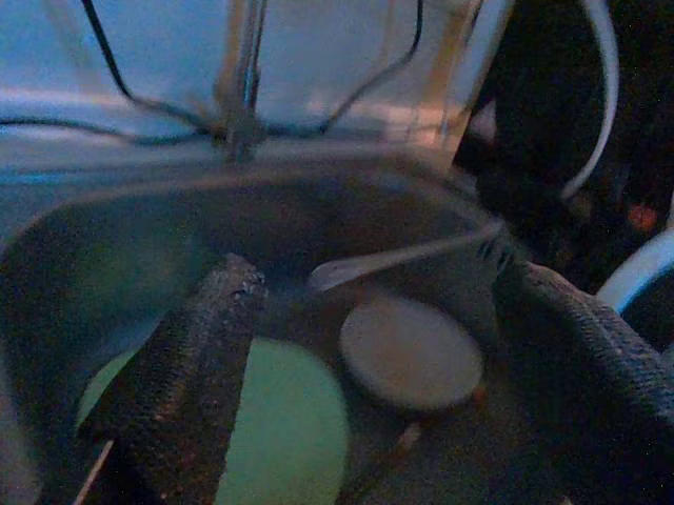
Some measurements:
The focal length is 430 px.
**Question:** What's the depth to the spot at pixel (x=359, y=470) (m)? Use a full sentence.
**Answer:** The distance between the camera and the spot at pixel (x=359, y=470) comes out to 0.378 m.

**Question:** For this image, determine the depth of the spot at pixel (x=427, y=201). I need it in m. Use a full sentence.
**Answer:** The distance between the lens and the spot at pixel (x=427, y=201) is 0.533 m.

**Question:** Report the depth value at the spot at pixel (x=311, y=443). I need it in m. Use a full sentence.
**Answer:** The camera depth at the spot at pixel (x=311, y=443) is 0.378 m.

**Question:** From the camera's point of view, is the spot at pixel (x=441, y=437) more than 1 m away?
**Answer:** Nope

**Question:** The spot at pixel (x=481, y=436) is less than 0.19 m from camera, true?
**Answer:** Nope

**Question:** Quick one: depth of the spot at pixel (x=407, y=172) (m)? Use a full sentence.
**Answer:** The picture puts the spot at pixel (x=407, y=172) at a depth of 0.551 m.

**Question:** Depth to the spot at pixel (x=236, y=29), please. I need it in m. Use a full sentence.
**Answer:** From the look of it, the spot at pixel (x=236, y=29) is 0.423 m from the camera.

